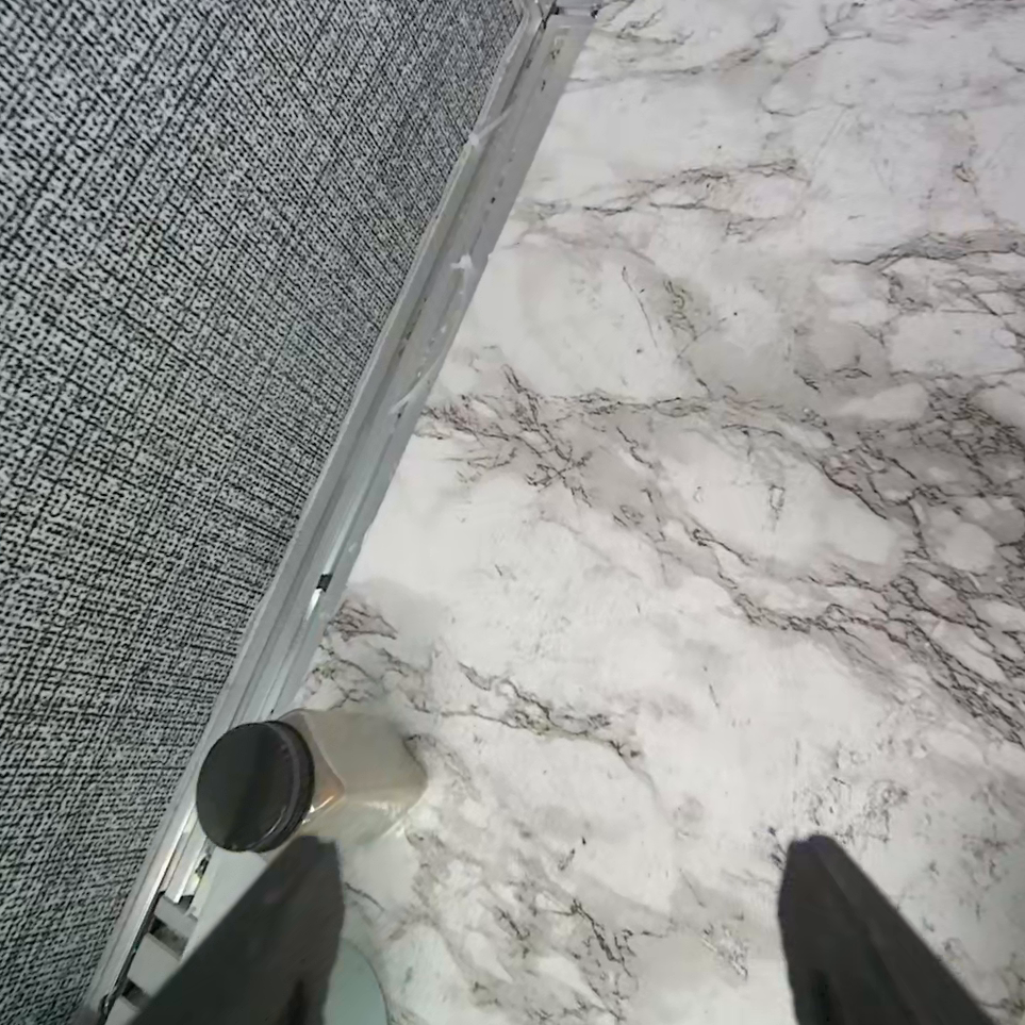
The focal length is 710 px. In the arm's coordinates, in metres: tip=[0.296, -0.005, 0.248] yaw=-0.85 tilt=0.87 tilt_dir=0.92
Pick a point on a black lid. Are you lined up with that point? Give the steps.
Black lid: pixel (263, 786)
Spot straight below the gripper: (678, 796)
Error right in the picture ~ -0.140 m
Error up in the picture ~ 0.006 m
Picture right, in the arm's axes = (cos(yaw), sin(yaw)) = (cos(-0.85), sin(-0.85)) = (0.660, -0.751)
Picture up, in the arm's axes = (-sin(yaw), cos(yaw)) = (0.751, 0.660)
Move = error right * picture right + error up * picture up = -0.140 * (0.660, -0.751) + 0.006 * (0.751, 0.660) = (-0.088, 0.109) m
Goal = tip + move = (0.296, -0.005) + (-0.088, 0.109) = (0.208, 0.104) m
Distance to move = sqrt((-0.088)**2 + 0.109**2) = 0.140 m
Lined up (within 0.02 m)? 0.140 >= 0.02, so no
